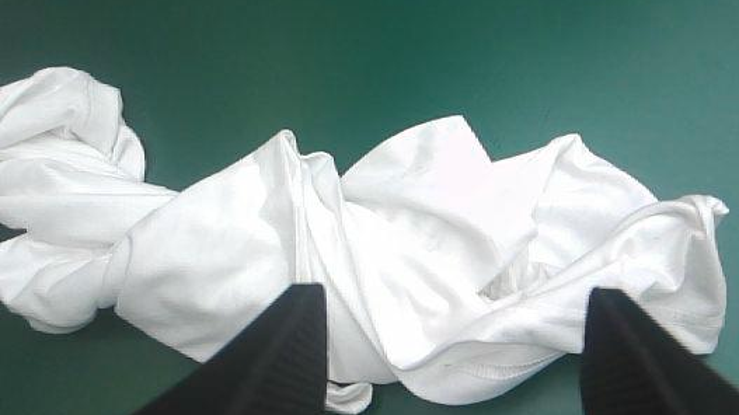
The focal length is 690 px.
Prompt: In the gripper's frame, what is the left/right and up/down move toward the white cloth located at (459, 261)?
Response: right 0.4 centimeters, down 9.5 centimeters

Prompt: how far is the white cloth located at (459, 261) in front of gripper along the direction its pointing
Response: 19.2 centimeters

